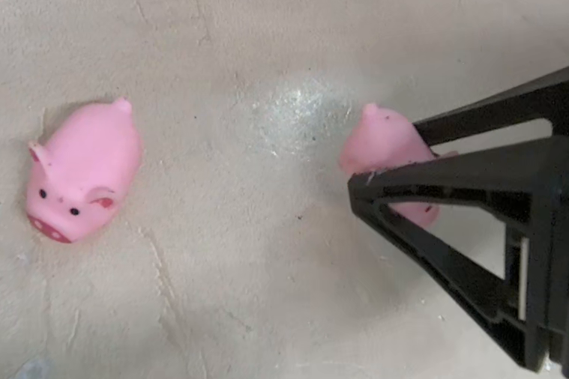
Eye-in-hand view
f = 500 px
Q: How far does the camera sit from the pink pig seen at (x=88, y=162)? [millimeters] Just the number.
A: 169
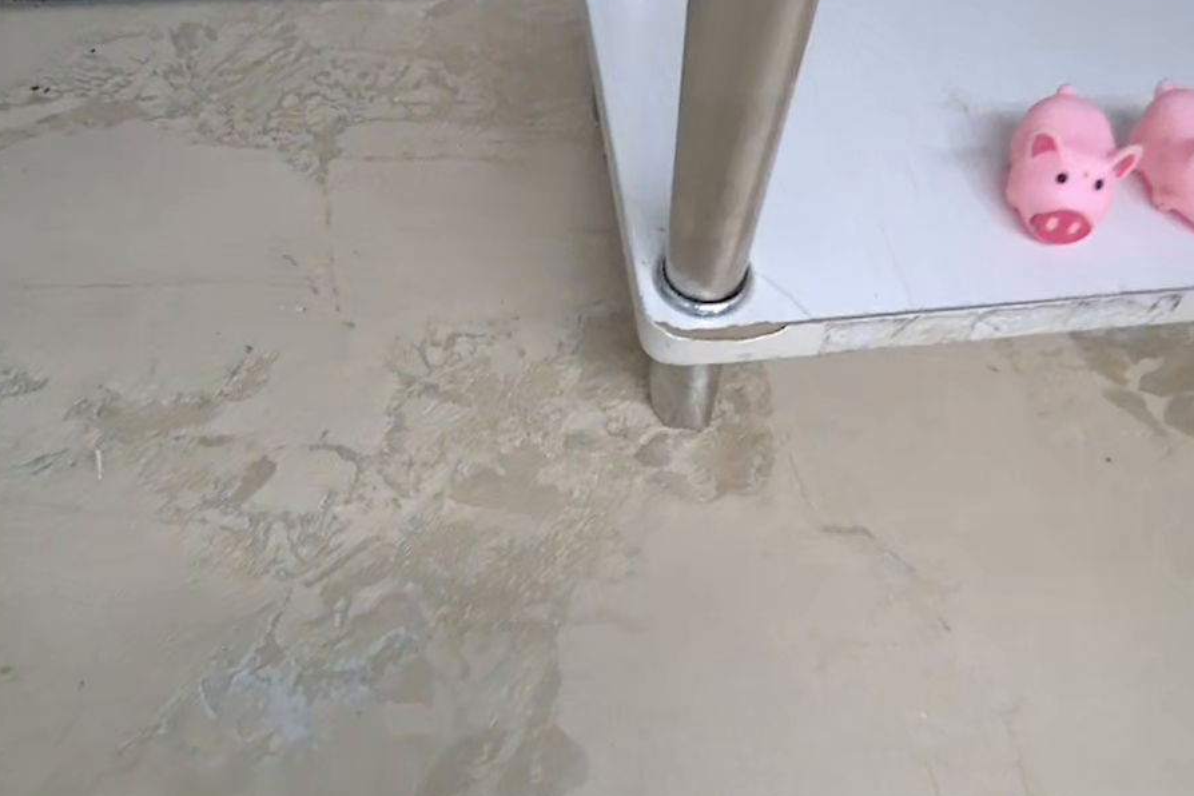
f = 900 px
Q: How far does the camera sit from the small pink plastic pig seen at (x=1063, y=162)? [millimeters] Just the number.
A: 279
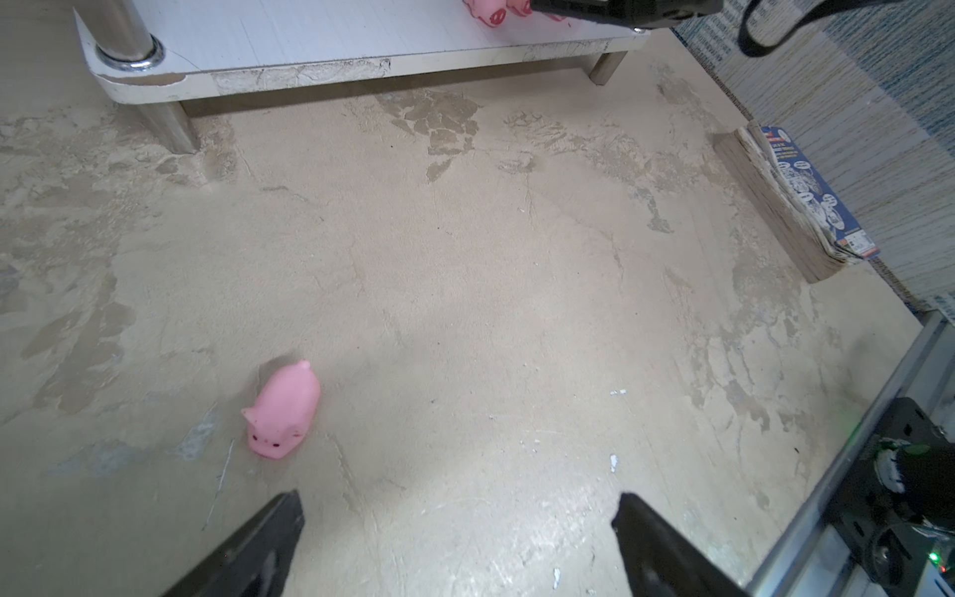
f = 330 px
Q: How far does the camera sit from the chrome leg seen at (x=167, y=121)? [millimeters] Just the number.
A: 221
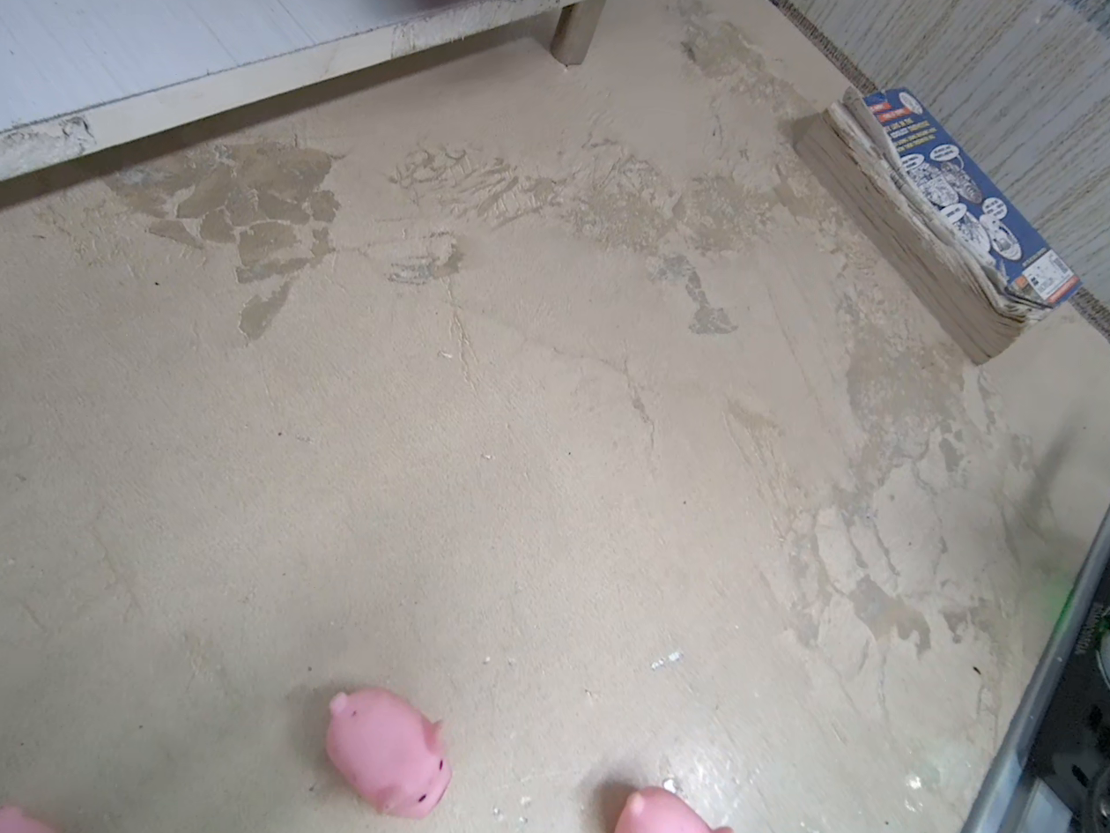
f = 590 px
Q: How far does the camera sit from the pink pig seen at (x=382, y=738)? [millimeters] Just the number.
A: 197
